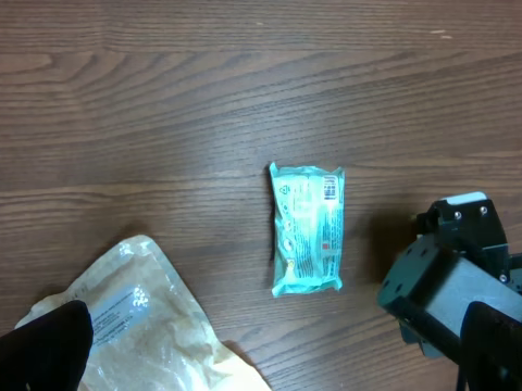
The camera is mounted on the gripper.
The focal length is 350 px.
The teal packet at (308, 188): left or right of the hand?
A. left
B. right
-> B. right
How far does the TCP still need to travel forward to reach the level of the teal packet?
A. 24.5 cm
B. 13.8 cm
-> A. 24.5 cm
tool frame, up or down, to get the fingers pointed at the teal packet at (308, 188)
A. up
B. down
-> B. down
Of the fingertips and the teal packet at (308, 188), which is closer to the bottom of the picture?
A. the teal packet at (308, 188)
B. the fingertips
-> B. the fingertips
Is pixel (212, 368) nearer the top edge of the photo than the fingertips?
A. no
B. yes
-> A. no
